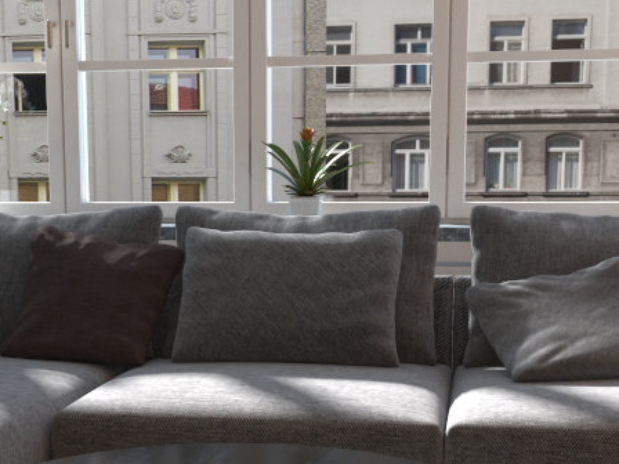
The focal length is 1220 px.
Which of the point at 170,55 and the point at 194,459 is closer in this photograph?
the point at 194,459

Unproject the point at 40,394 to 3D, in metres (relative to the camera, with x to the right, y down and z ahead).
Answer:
(-0.69, 0.41, 3.07)

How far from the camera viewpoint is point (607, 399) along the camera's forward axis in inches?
116

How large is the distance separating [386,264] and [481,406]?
729 millimetres

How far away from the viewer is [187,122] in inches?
2420

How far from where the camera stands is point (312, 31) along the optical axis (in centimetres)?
5973

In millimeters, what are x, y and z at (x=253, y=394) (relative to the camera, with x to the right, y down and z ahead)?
(-139, 405, 3031)

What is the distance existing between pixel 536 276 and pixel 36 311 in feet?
4.81

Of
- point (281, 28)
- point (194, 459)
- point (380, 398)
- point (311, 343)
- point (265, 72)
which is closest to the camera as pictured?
point (194, 459)

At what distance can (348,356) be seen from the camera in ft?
11.3

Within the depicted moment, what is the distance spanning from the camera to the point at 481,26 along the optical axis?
191 feet

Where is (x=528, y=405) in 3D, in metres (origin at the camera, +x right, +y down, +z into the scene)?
(0.52, 0.41, 2.92)

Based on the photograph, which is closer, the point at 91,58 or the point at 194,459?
the point at 194,459

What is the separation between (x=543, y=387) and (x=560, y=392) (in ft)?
0.25

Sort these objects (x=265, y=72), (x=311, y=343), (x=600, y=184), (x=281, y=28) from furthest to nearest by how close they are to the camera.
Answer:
(x=281, y=28)
(x=600, y=184)
(x=265, y=72)
(x=311, y=343)

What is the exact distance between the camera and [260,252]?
3.61 m

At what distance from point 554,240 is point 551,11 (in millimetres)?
55341

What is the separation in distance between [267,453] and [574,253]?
5.46 feet

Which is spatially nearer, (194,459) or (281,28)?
(194,459)

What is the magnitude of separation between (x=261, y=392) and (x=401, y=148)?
56947 millimetres

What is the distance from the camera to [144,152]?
6198 cm

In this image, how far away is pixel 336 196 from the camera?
199 feet

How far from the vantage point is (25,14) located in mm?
62844
